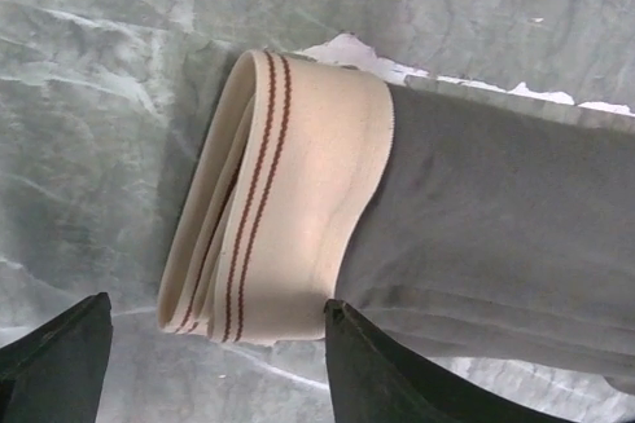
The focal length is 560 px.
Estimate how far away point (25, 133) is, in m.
0.133
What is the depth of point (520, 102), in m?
0.160
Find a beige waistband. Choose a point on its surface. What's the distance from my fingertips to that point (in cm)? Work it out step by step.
Where the fingertips would meet: pixel (213, 307), depth ≈ 14.9 cm
Beige waistband: pixel (300, 139), depth ≈ 12.2 cm
Ahead = object depth - fingertip depth = 12.2 - 14.9 = -2.7 cm
Right of the fingertips ≈ 2.0 cm
Down from the fingertips ≈ -4.0 cm
Distance = sqrt(ahead^2 + right^2 + down^2) = sqrt((-2.7)^2 + 2.0^2 + (-4.0)^2) = 5.2 cm
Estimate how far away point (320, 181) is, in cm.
12.9
